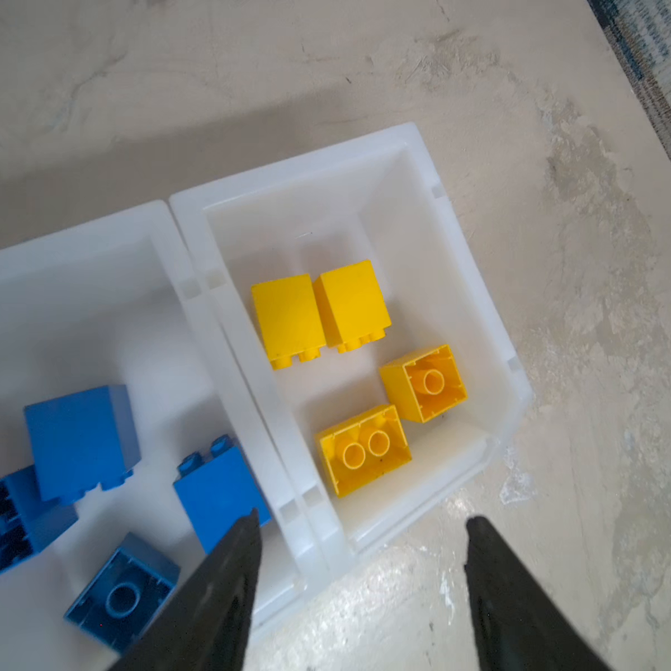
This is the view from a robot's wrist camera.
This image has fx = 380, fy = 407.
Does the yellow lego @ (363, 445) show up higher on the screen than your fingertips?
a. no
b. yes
b
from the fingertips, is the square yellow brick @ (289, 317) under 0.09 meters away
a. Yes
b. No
b
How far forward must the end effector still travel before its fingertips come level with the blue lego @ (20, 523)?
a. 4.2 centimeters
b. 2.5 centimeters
a
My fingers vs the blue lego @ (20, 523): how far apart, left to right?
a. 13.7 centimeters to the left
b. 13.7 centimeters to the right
a
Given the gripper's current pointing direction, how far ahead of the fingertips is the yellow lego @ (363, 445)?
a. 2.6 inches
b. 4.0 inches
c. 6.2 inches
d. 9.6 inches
b
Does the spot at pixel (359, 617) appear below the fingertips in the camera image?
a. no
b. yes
b
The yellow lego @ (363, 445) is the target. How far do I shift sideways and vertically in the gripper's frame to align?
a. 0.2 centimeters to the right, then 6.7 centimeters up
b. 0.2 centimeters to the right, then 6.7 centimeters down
b
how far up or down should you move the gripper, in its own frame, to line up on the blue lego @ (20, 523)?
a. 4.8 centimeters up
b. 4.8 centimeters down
b
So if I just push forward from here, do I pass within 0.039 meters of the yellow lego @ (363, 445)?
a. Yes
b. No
b
